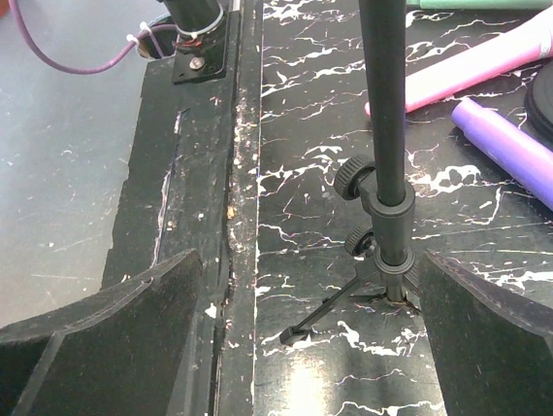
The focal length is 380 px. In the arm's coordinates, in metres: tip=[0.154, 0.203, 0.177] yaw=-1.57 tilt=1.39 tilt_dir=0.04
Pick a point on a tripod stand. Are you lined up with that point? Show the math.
Tripod stand: pixel (386, 251)
Spot straight below the gripper: (350, 341)
Gap right in the picture ≈ 0.032 m
Gap up in the picture ≈ 0.019 m
Picture right, in the arm's axes = (cos(yaw), sin(yaw)) = (cos(-1.57), sin(-1.57)) = (0.001, -1.000)
Picture up, in the arm's axes = (-sin(yaw), cos(yaw)) = (1.000, 0.001)
Move = gap right * picture right + gap up * picture up = 0.032 * (0.001, -1.000) + 0.019 * (1.000, 0.001) = (0.019, -0.032) m
New position = tip + move = (0.154, 0.203) + (0.019, -0.032) = (0.173, 0.171) m
Length of the move = sqrt(0.019^2 + (-0.032)^2) = 0.037 m
Lined up (within 0.02 m)? 0.037 >= 0.02, so no
